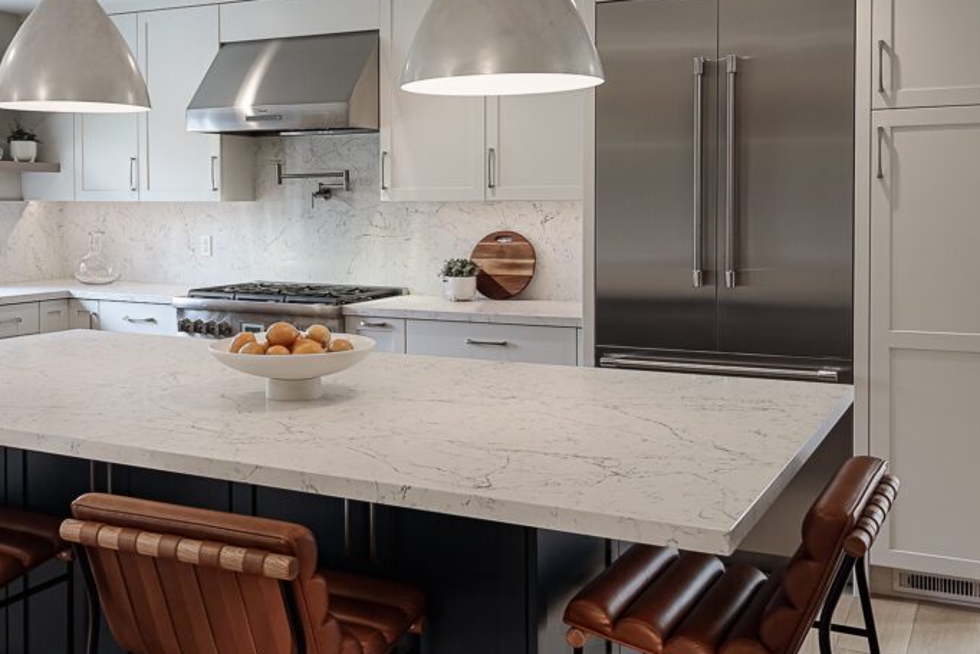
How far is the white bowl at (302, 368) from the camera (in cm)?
248.2
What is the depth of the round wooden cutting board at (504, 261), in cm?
518.8
